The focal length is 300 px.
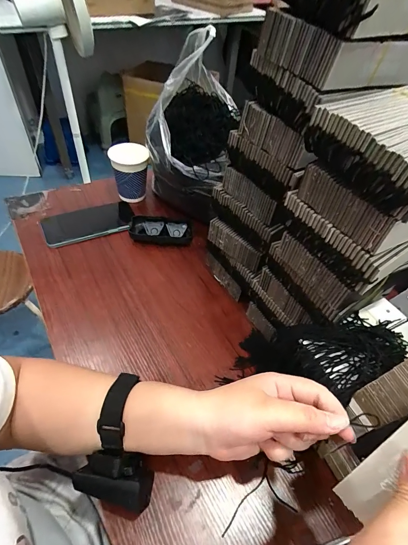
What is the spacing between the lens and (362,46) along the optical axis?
261mm

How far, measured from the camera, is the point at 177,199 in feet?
1.86

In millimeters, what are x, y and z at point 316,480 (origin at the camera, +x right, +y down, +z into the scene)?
(126, 235, 327)

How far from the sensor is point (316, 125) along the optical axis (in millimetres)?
256

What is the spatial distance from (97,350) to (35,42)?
1598 millimetres

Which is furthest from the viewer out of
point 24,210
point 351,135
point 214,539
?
point 24,210

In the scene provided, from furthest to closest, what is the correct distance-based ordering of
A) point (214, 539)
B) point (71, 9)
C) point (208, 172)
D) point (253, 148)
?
point (71, 9) → point (208, 172) → point (253, 148) → point (214, 539)

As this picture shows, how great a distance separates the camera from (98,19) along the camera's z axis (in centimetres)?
155.0

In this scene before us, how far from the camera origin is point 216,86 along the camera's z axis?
54.2cm

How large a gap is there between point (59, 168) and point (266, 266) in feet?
6.48

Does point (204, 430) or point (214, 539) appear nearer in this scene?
point (204, 430)

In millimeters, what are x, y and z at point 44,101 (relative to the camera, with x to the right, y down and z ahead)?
(-947, -994, 1848)

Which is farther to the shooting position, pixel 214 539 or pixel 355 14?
pixel 214 539

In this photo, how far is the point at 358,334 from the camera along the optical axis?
0.31m

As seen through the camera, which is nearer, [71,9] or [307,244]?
[307,244]

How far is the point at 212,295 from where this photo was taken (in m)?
0.47

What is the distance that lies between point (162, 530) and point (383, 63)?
0.47 metres

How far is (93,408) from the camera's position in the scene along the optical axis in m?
0.27

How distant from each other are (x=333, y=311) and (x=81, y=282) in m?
0.35

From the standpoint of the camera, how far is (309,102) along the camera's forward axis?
0.28 meters

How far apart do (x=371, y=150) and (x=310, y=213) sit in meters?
0.07

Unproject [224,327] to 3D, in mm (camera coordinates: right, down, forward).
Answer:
(28, 81, 429)

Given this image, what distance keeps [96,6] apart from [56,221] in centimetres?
149.0
